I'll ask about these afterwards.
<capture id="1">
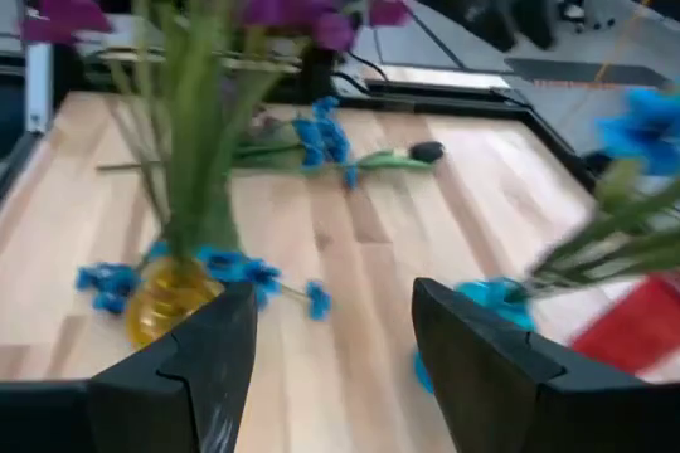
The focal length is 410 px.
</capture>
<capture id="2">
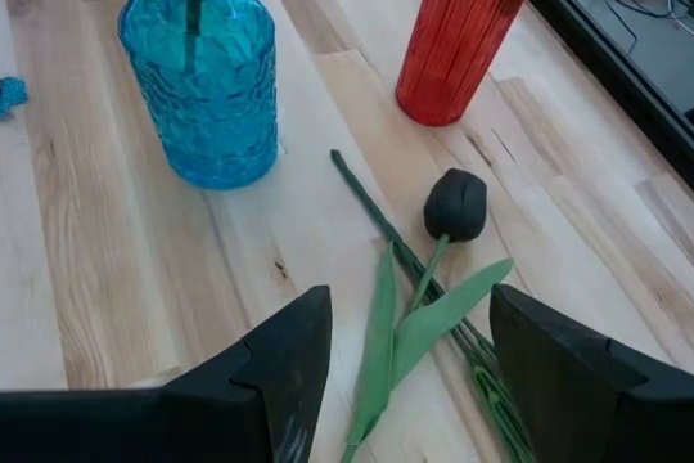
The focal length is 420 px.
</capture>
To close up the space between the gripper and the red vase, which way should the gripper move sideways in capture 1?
right
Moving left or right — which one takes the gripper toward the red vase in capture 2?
right
